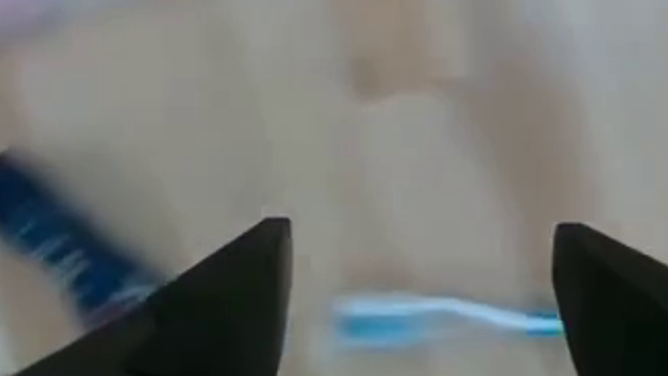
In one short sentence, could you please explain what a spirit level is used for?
It shows whether a surface is level or upright.
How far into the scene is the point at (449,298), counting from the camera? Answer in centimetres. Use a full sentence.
The point at (449,298) is at a depth of 27.4cm.
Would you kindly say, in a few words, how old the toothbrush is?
Can't tell from the photo.
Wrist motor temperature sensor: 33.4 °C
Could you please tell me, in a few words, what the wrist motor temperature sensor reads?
33.4 °C
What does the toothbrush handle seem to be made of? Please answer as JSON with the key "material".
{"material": "plastic"}
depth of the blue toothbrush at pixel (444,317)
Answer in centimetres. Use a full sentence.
From where the picture was taken, the blue toothbrush at pixel (444,317) is about 27.5cm away.
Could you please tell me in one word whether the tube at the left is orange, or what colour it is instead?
Blue
